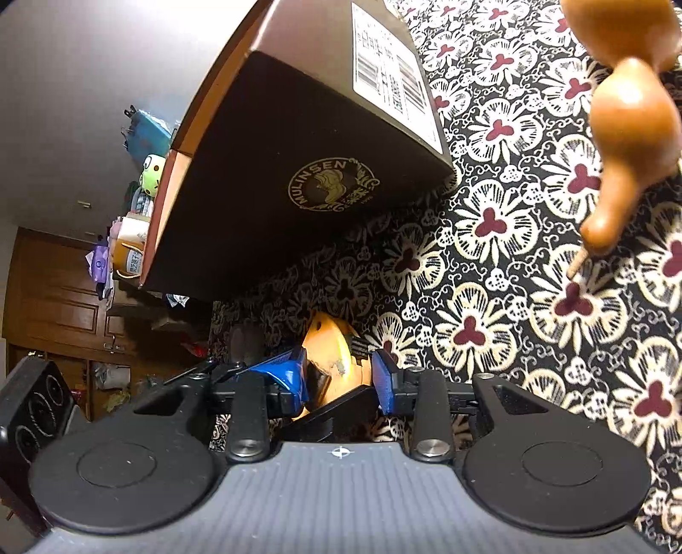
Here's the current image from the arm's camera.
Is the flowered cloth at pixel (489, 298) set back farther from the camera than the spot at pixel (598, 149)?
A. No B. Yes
B
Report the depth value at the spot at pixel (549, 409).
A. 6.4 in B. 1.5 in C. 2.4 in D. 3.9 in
C
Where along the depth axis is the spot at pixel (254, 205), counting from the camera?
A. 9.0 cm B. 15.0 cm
B
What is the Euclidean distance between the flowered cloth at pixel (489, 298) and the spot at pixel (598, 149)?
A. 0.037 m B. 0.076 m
B
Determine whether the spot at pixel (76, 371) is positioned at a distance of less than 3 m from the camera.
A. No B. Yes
B
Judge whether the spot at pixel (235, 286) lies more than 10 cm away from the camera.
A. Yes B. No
A
